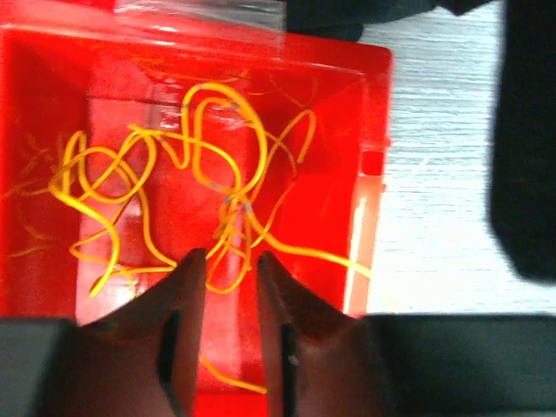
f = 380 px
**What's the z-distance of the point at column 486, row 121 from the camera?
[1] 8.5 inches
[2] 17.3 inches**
[1]

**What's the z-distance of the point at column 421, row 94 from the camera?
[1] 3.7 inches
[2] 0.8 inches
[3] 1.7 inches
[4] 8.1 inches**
[4]

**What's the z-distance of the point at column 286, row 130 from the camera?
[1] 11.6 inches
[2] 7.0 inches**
[2]

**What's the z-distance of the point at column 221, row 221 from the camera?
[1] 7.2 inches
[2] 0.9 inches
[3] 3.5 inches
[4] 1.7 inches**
[1]

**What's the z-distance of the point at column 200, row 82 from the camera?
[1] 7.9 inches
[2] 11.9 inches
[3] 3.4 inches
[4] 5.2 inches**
[4]

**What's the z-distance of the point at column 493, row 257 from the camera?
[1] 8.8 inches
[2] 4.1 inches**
[1]

